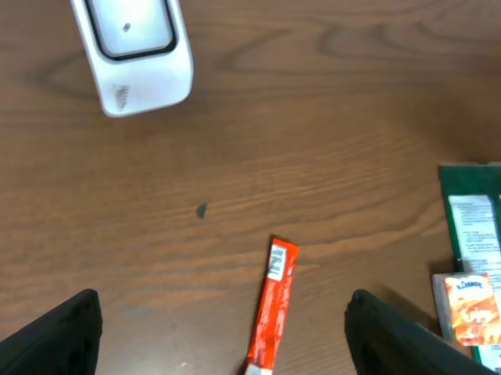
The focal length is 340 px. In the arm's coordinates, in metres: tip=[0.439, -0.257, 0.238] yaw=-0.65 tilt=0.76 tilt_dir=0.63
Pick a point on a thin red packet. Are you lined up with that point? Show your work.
Thin red packet: pixel (284, 253)
Spot straight below the gripper: (155, 287)
Error right in the image ≈ 0.128 m
Error up in the image ≈ 0.033 m
Image right, in the arm's axes = (cos(yaw), sin(yaw)) = (cos(-0.65), sin(-0.65)) = (0.796, -0.605)
Image up, in the arm's axes = (-sin(yaw), cos(yaw)) = (0.605, 0.796)
Move = error right · image right + error up · image up = 0.128 · (0.796, -0.605) + 0.033 · (0.605, 0.796) = (0.122, -0.051) m
Goal = tip + move = (0.439, -0.257) + (0.122, -0.051) = (0.561, -0.308) m
Length of the move = √(0.122² + (-0.051)²) = 0.132 m
Lined up (within 0.02 m)? 0.132 ≥ 0.02, so no
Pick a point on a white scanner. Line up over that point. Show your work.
White scanner: pixel (133, 29)
Spot straight below the gripper: (155, 287)
Error right in the image ≈ -0.037 m
Error up in the image ≈ 0.219 m
Image right, in the arm's axes = (cos(yaw), sin(yaw)) = (cos(-0.65), sin(-0.65)) = (0.796, -0.605)
Image up, in the arm's axes = (-sin(yaw), cos(yaw)) = (0.605, 0.796)
Move = error right · image right + error up · image up = -0.037 · (0.796, -0.605) + 0.219 · (0.605, 0.796) = (0.103, 0.197) m
Goal = tip + move = (0.439, -0.257) + (0.103, 0.197) = (0.542, -0.060) m
Length of the move = √(0.103² + 0.197²) = 0.222 m
Lined up already (within 0.02 m)? 0.222 ≥ 0.02, so no
